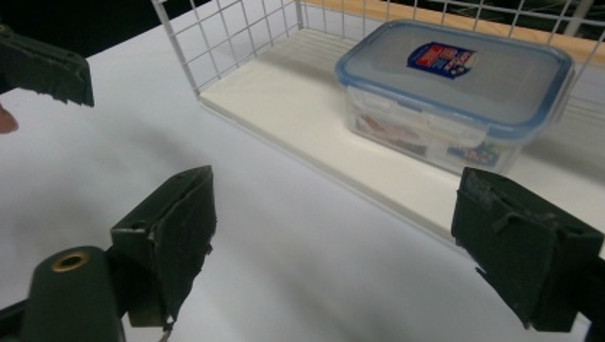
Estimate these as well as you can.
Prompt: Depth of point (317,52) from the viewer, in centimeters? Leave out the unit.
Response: 32.3

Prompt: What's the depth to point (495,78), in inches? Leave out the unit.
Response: 7.0

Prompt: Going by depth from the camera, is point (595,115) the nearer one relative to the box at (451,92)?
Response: No.

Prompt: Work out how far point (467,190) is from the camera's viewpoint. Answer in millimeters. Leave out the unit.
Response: 88

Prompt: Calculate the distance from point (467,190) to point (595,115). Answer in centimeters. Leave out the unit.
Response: 21.0

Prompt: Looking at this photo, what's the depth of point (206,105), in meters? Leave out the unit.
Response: 0.299

